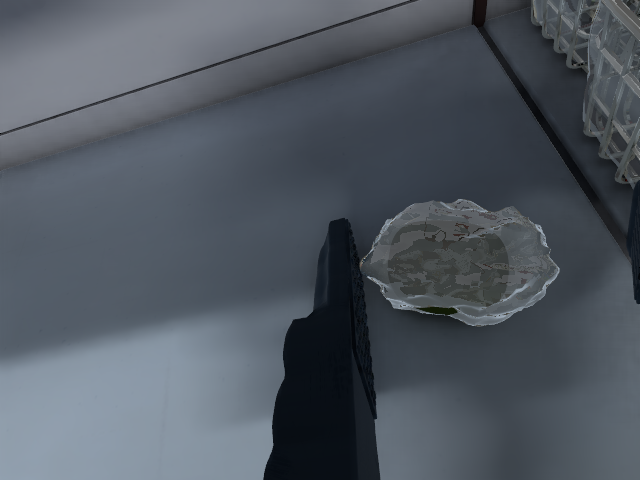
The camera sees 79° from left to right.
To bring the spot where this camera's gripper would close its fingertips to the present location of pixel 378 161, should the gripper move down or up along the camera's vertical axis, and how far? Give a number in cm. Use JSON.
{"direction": "up", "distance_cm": 5.5}

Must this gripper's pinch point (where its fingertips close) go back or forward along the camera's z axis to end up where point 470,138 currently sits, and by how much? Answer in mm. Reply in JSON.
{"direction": "forward", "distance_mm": 45}

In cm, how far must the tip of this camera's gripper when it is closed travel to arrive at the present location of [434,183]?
7.2

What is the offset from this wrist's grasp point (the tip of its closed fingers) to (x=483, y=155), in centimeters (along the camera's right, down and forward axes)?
(8.1, -5.5, 3.5)

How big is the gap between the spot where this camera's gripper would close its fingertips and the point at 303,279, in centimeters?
4.1

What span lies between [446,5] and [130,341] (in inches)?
12.69

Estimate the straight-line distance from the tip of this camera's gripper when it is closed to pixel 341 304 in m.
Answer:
0.07

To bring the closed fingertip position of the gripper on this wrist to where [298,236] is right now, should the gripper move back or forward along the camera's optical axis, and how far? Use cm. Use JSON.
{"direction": "forward", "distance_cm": 3.9}

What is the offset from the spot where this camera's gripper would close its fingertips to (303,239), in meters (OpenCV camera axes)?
(-0.029, -0.003, 0.036)

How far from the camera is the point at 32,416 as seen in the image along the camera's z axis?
0.22 m

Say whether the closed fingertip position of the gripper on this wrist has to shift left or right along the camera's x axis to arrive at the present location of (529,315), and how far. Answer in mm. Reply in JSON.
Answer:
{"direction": "right", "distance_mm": 81}

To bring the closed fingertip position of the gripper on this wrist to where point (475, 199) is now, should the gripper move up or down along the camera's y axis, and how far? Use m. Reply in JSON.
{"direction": "up", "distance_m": 0.026}

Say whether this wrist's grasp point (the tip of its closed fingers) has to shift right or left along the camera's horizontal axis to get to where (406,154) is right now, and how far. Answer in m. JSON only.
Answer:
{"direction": "right", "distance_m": 0.038}

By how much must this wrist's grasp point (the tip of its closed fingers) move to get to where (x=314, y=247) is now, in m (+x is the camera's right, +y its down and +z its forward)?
(-0.022, 0.001, 0.031)

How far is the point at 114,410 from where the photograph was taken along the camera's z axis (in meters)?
0.21

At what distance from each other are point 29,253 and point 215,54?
8.22 inches

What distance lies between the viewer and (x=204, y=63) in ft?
1.01

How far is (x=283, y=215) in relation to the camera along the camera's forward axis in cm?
25.3

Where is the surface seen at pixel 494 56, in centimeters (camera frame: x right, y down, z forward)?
(12.6, -13.3, 28.1)

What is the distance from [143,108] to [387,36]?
0.697ft
